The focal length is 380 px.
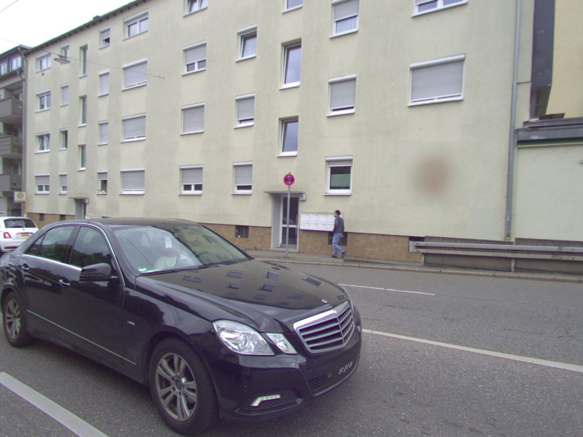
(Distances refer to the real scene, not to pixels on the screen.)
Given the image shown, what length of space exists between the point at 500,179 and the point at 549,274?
10.9ft

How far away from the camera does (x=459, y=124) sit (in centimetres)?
1219

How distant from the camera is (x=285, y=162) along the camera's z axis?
1531 cm

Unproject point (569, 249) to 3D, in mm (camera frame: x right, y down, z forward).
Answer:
(6408, 705, 9338)

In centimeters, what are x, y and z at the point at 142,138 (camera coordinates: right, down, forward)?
(-823, -431, 2015)

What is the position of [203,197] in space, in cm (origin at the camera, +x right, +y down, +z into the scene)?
(-420, -100, 1758)

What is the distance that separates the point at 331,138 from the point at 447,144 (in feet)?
13.0

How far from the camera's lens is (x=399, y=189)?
1305 centimetres

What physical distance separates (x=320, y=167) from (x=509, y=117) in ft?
20.1

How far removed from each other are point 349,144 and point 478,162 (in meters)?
4.17

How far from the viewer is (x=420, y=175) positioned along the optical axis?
1290cm

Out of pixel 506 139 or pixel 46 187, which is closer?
pixel 506 139

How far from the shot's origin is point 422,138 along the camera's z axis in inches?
500

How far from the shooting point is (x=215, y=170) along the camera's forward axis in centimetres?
1718

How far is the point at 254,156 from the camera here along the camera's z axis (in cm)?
1611

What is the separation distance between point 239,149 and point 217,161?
133 cm

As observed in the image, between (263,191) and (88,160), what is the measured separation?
13.4 meters

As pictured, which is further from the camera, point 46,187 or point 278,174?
point 46,187

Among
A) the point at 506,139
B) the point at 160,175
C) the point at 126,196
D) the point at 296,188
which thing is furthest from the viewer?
the point at 126,196

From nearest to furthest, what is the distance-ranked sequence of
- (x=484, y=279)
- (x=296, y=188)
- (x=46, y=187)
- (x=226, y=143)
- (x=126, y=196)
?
(x=484, y=279)
(x=296, y=188)
(x=226, y=143)
(x=126, y=196)
(x=46, y=187)

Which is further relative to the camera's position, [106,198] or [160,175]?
[106,198]

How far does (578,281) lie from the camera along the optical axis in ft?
28.9

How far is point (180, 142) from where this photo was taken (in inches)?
724
